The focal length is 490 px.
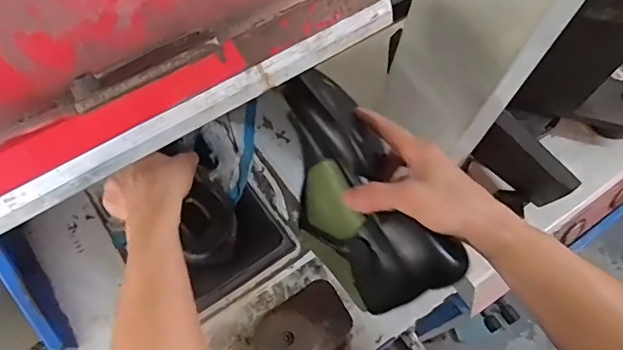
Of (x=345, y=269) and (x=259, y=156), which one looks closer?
(x=345, y=269)

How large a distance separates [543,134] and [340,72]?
1.277ft

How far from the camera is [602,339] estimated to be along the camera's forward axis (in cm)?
37.6

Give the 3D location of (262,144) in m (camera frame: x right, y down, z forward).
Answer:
(-0.065, -0.040, 0.642)

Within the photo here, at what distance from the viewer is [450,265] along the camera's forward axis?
1.292 ft

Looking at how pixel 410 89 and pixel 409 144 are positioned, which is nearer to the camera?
pixel 409 144

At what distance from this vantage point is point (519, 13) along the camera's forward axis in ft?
1.496

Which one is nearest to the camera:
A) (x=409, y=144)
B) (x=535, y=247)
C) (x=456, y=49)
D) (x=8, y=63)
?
(x=8, y=63)

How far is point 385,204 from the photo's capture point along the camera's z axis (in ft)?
1.302

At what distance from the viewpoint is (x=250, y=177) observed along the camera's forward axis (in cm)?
62.0

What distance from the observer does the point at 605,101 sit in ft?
2.767

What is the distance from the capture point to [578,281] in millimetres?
369

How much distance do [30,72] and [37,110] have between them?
0.019 meters

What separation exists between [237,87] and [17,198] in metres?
0.122

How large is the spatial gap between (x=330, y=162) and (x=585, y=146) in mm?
676

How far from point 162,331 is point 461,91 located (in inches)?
16.37

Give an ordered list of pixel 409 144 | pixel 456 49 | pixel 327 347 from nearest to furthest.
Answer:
pixel 409 144 → pixel 327 347 → pixel 456 49

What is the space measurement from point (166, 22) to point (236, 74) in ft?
0.166

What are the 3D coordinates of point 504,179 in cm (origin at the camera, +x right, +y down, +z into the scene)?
(32.9, 0.8, 83.6)

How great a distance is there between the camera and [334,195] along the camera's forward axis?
0.434 m

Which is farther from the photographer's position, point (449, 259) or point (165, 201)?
point (165, 201)

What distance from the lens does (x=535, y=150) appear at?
2.259ft

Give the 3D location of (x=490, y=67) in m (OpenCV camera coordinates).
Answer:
(0.189, -0.113, 0.518)
